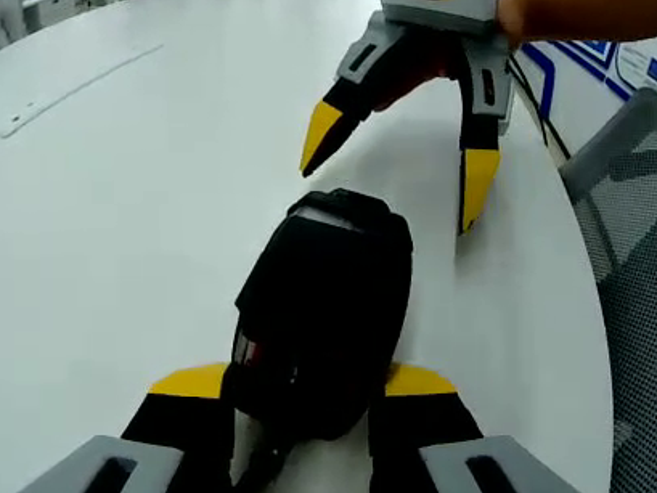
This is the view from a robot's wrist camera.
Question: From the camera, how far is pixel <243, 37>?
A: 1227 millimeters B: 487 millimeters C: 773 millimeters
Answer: B

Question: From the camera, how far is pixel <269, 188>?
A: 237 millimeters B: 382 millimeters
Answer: A

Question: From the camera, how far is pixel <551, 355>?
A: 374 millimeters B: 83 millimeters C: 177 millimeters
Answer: C

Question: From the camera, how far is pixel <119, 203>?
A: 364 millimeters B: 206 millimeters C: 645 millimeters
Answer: B

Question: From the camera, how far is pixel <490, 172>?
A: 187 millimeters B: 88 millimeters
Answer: A

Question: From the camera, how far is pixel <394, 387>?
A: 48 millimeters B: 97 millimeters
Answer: B

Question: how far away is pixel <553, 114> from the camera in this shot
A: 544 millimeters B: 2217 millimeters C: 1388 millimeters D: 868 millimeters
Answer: B

